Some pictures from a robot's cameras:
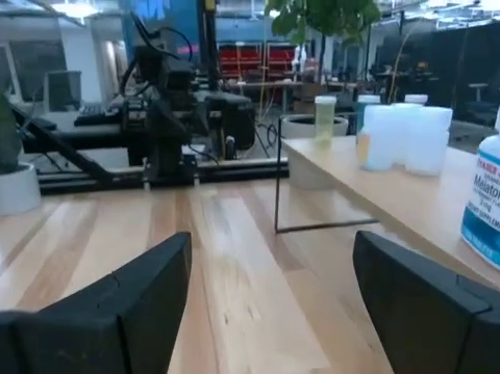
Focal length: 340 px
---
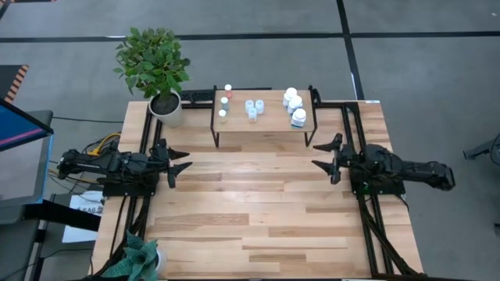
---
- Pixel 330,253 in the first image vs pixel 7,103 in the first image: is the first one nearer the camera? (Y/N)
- Y
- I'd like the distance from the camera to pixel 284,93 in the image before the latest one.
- Around 343 centimetres.
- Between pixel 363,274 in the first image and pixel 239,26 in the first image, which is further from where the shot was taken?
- Pixel 239,26 in the first image is farther.
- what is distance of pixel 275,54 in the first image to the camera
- Roughly 333 centimetres from the viewpoint.
